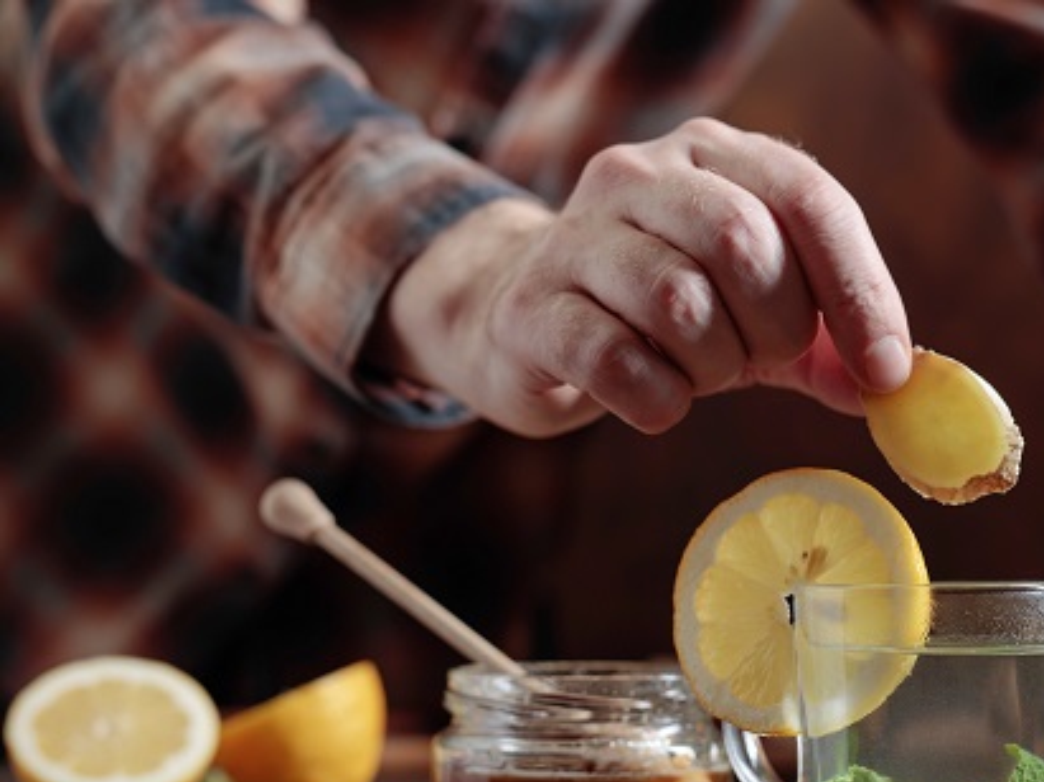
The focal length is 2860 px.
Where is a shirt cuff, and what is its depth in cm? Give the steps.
Pixel: (367, 255)
Endpoints: (334, 382), (402, 125)
Apparent span = sqrt((402 - 334)^2 + (382 - 125)^2) = 266 px
Real span: about 8.6 cm
Distance from the camera = focal length * real span / apparent span = 2860 * 8.6 / 266 = 92.5 cm
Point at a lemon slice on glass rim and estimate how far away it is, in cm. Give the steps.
Pixel: (768, 585)
Endpoints: (722, 719), (867, 483)
Apparent span = sqrt((867 - 722)^2 + (719 - 483)^2) = 277 px
Real span: about 7.1 cm
Distance from the camera = focal length * real span / apparent span = 2860 * 7.1 / 277 = 73.3 cm
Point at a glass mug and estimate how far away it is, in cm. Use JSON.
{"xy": [930, 765], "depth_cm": 69.3}
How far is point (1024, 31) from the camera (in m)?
1.251
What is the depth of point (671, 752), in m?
0.783
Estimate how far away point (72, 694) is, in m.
0.941
